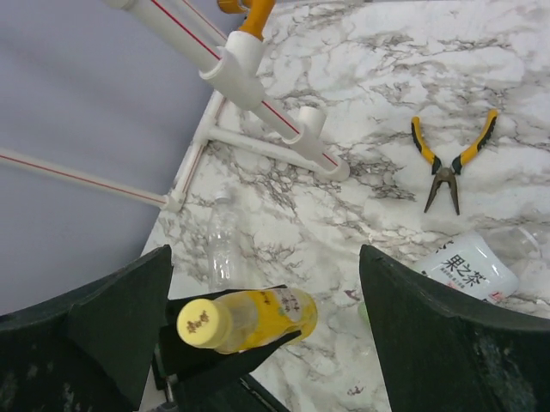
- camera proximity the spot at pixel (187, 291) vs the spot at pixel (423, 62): spot at pixel (423, 62)
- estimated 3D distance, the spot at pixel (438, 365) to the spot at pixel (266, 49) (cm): 79
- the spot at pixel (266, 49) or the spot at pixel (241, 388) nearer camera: spot at pixel (241, 388)
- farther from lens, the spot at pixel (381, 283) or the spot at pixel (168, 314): spot at pixel (168, 314)
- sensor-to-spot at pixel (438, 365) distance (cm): 7
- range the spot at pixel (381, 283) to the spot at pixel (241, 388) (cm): 56
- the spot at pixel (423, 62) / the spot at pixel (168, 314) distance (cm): 53
